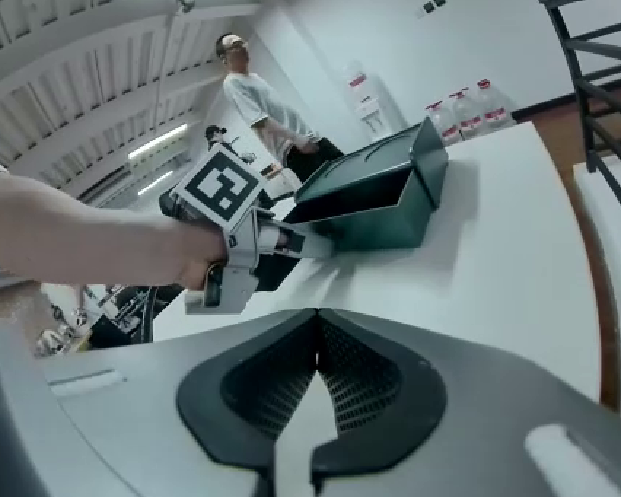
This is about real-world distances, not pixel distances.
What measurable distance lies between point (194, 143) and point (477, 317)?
5.83 m

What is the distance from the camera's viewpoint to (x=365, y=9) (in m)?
1.41

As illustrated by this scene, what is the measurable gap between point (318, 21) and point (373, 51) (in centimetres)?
78.9

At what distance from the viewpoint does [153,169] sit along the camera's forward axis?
420.9cm

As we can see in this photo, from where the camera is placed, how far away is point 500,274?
149 millimetres

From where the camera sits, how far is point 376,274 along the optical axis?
0.25 metres

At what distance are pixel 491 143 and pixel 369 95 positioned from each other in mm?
2148

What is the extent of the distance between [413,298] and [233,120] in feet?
13.91

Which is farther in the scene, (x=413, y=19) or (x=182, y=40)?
(x=182, y=40)

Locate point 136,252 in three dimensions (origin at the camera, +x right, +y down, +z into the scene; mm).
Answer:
(-156, 10, 172)

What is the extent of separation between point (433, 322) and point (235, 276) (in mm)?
188

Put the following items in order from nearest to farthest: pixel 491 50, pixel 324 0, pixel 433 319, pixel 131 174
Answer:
pixel 433 319 → pixel 491 50 → pixel 324 0 → pixel 131 174

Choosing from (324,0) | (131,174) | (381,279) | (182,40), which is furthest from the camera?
(131,174)

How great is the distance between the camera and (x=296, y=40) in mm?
1871

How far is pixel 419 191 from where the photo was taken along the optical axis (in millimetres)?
238

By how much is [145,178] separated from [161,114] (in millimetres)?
1758

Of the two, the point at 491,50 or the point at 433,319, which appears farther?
the point at 491,50

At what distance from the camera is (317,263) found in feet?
1.11

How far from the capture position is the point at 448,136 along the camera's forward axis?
5.865 feet

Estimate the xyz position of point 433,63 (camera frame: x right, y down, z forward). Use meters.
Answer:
(1.250, -1.785, 1.518)

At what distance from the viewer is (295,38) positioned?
186.6 cm

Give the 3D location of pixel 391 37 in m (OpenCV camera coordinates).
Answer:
(0.842, -2.115, 1.521)

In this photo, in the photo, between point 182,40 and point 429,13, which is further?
point 182,40
